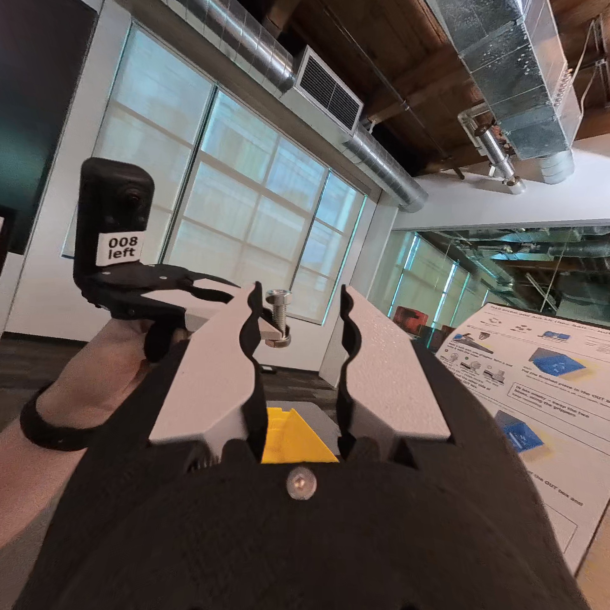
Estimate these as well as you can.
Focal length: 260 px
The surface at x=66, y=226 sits 2.1 m from the camera.
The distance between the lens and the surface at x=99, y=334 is 0.2 m.
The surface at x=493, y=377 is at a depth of 0.5 m.
